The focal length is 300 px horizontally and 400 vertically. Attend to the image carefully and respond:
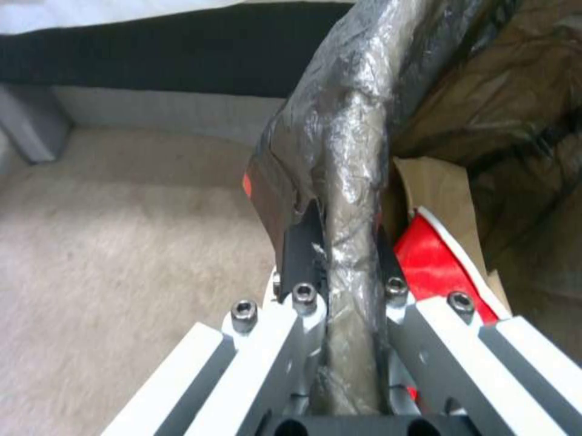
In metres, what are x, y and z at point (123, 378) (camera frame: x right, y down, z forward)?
(-0.255, 0.182, 0.448)

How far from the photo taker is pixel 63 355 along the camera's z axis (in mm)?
463

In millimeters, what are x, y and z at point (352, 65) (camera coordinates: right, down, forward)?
(23, -42, 106)

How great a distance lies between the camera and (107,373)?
450mm

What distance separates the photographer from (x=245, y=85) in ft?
1.471

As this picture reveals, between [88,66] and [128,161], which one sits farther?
[128,161]

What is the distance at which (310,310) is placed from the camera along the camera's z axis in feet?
0.282

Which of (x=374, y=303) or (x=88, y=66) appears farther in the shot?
(x=88, y=66)

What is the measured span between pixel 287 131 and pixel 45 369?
0.541 m

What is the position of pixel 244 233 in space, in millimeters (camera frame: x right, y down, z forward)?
(-88, 19, 564)

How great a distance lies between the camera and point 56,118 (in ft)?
1.883

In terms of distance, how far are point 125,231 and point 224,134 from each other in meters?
0.238

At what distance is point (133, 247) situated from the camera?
552 mm

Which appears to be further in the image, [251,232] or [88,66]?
[251,232]

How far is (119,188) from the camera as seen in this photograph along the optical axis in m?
0.599

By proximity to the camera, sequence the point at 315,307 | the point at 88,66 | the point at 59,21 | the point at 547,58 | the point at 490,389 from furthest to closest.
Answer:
1. the point at 88,66
2. the point at 59,21
3. the point at 547,58
4. the point at 315,307
5. the point at 490,389

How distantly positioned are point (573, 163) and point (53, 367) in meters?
0.646

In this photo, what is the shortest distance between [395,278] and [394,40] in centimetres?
6.5

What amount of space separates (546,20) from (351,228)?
159mm

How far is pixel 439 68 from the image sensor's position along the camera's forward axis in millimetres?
146

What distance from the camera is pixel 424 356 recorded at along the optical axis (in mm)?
79

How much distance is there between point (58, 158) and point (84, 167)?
44 mm

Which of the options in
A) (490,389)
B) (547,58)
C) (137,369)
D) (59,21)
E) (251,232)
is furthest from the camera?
(251,232)
